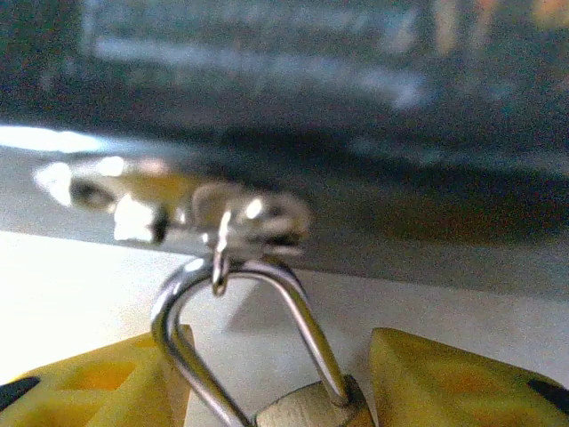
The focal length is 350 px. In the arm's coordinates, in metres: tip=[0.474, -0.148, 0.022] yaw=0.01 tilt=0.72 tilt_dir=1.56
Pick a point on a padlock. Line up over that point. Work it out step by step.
Padlock: pixel (307, 412)
Spot straight below the gripper: (281, 342)
Error right in the picture: about 0.005 m
Error up in the picture: about -0.012 m
Picture right, in the arm's axes = (cos(yaw), sin(yaw)) = (cos(0.01), sin(0.01)) = (1.000, 0.010)
Picture up, in the arm's axes = (-sin(yaw), cos(yaw)) = (-0.010, 1.000)
Move = error right * picture right + error up * picture up = 0.005 * (1.000, 0.010) + (-0.012) * (-0.010, 1.000) = (0.005, -0.012) m
Target = tip + move = (0.474, -0.148) + (0.005, -0.012) = (0.479, -0.160) m
Length of the move = sqrt(0.005^2 + (-0.012)^2) = 0.013 m
Lined up already (within 0.02 m)? 0.013 < 0.02, so yes
